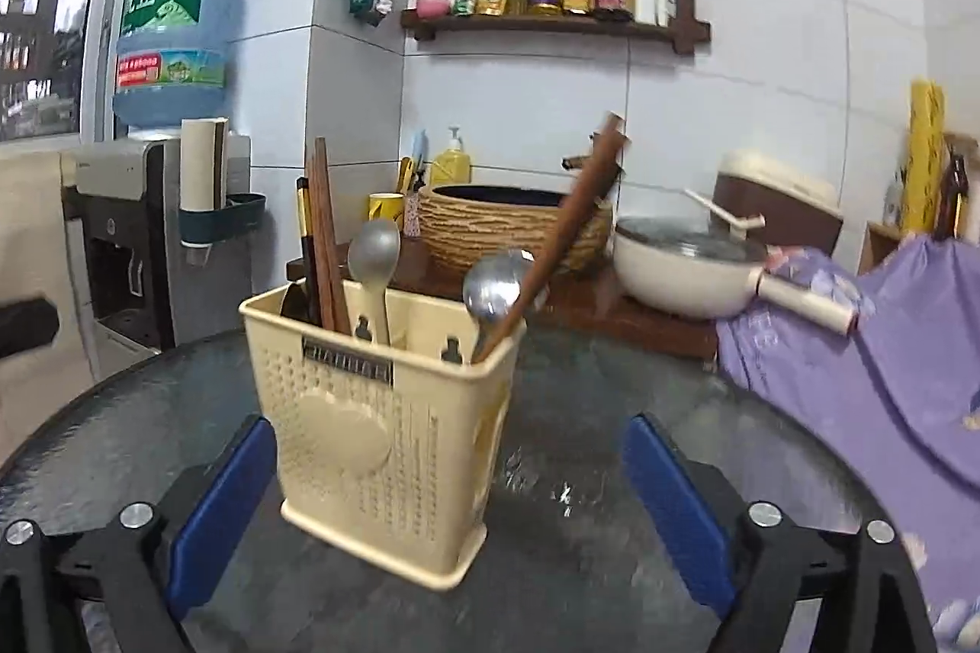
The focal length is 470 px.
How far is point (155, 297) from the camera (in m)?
0.782
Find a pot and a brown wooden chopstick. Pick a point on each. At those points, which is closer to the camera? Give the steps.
Pot: at (674, 266), depth: about 65.1 cm
Brown wooden chopstick: at (598, 177), depth: about 19.9 cm
Comparison: 19.9 < 65.1
Closer to the camera: brown wooden chopstick
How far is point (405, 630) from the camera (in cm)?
20.7
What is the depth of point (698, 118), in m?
0.951
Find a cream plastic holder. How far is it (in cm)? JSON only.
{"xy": [386, 435], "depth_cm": 21.4}
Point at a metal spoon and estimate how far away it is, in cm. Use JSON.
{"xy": [373, 252], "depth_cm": 24.8}
